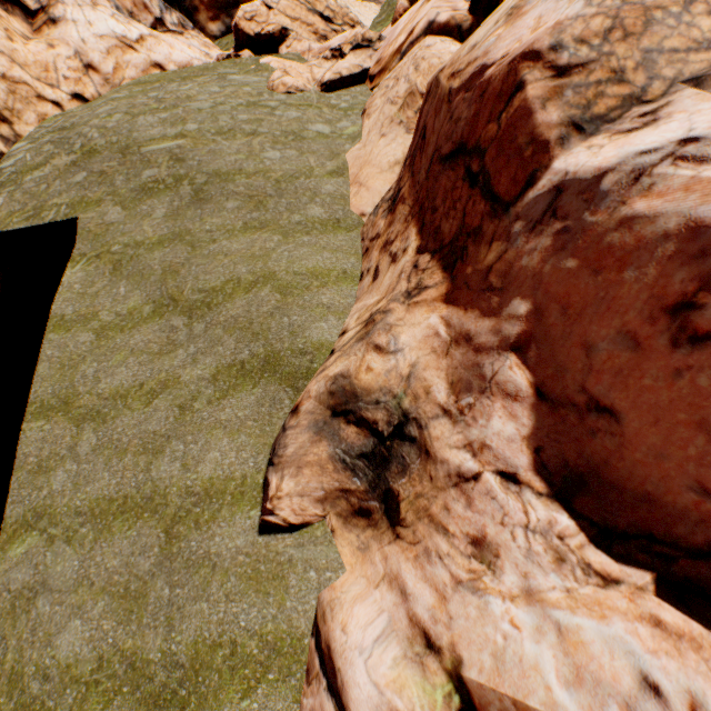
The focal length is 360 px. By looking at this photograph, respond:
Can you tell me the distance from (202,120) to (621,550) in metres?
20.7

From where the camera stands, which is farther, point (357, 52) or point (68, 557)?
point (357, 52)

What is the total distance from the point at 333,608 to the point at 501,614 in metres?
3.05

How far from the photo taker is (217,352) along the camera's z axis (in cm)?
1023

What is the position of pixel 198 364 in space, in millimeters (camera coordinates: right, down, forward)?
(-4519, 271, 10219)

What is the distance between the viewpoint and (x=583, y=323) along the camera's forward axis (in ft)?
14.7

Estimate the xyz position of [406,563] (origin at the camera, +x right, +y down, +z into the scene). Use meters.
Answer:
(0.87, 3.58, 6.11)

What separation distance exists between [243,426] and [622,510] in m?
7.68

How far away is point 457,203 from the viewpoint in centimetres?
689

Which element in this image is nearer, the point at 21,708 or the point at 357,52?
the point at 21,708

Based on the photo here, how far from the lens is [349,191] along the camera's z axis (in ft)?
45.9

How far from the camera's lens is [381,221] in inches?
433

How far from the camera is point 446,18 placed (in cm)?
1631

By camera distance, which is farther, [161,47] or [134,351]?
[161,47]

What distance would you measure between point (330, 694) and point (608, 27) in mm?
10335

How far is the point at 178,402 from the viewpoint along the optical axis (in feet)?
31.7

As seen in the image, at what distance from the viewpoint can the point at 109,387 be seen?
10438mm

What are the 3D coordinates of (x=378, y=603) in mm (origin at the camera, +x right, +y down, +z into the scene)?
(388, 4229, 6055)

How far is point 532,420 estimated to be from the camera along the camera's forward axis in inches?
201

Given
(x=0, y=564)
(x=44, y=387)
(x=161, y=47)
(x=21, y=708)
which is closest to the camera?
(x=21, y=708)

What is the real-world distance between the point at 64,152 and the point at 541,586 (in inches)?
921

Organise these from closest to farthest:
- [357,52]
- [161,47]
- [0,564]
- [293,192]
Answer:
[0,564] < [293,192] < [357,52] < [161,47]

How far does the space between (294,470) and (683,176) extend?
23.6 ft
